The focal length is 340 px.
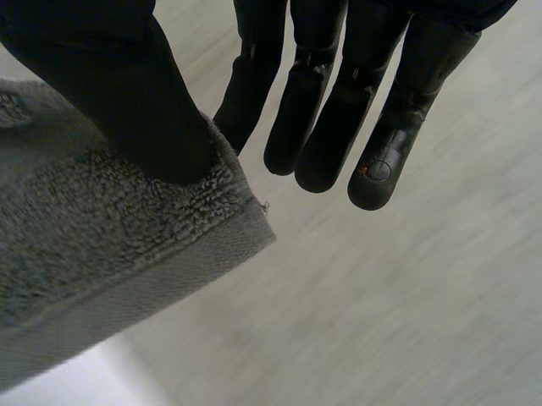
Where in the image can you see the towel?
(102,246)

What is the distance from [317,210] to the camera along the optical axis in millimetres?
523

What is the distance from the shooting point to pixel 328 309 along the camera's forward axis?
0.511 m

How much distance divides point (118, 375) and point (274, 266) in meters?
0.258

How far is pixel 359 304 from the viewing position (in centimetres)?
50.8

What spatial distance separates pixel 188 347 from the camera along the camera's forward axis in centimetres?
52.4

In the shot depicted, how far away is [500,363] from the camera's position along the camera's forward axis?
0.485 meters

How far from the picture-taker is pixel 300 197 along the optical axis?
525 millimetres

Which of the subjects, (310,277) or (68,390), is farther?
(310,277)

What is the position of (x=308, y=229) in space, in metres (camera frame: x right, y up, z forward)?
(0.063, -0.046, 0.522)

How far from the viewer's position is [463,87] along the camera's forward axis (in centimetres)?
51.7

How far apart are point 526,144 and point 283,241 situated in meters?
0.400

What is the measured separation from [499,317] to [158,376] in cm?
51.7

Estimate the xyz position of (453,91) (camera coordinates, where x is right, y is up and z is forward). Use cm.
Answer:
(29.0, 17.0, 51.8)

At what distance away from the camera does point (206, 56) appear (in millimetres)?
557

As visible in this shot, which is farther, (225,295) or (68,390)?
(225,295)

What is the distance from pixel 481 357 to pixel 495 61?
1.485ft
